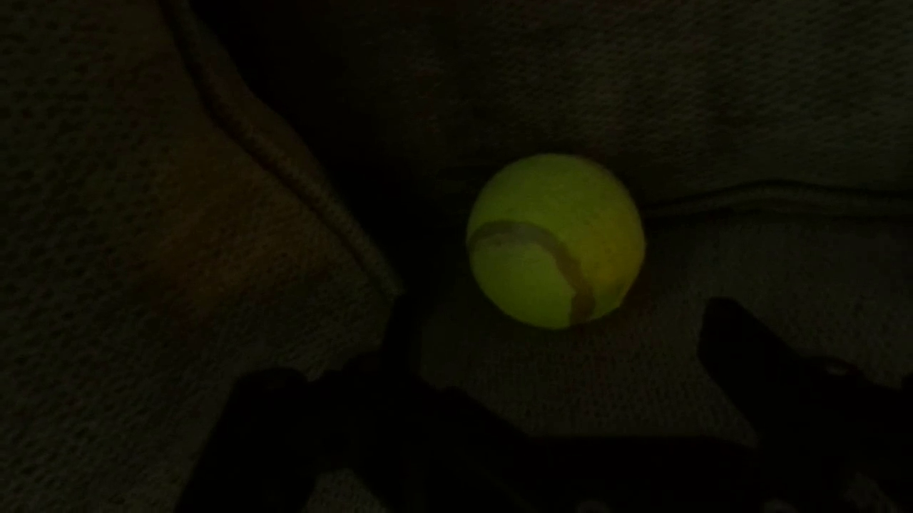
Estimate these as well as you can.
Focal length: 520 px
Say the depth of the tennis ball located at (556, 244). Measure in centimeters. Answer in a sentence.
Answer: Along the camera's viewing axis, the tennis ball located at (556, 244) is 16.3cm out.
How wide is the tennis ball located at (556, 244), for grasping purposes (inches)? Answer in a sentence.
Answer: The tennis ball located at (556, 244) has a width of 2.3in.
